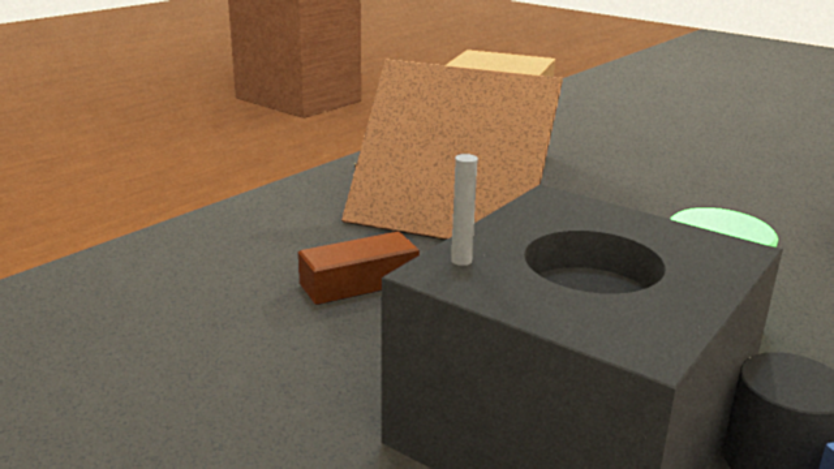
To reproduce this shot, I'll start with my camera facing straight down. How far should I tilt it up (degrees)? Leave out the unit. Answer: 65
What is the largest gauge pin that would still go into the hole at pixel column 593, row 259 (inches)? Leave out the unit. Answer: 2.0
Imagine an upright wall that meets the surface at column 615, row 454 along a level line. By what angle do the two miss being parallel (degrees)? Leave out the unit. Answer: 0
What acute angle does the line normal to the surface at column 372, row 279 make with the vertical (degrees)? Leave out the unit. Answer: 90
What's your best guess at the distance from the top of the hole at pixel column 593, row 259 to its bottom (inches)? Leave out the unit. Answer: 0.6
